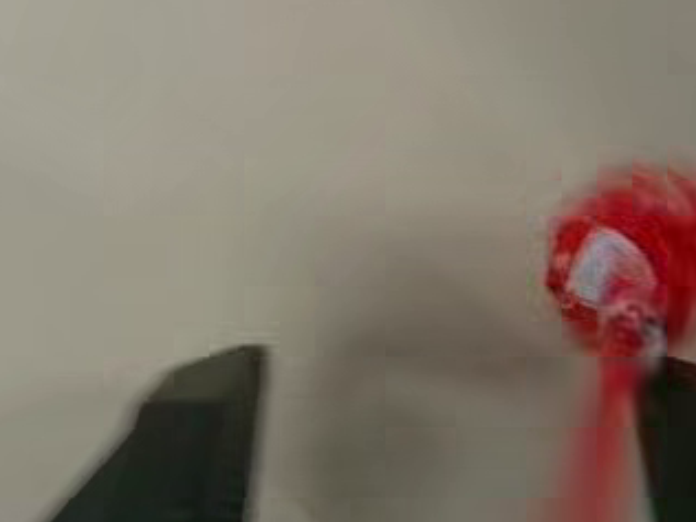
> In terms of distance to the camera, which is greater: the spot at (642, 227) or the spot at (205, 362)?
the spot at (642, 227)
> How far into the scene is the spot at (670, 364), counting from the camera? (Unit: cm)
about 9.3 centimeters
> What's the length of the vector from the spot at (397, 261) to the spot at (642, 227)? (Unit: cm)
about 3.3 centimeters
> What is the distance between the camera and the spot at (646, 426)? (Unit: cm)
about 9.3 centimeters
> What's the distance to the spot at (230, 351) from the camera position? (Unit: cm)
about 9.1 centimeters
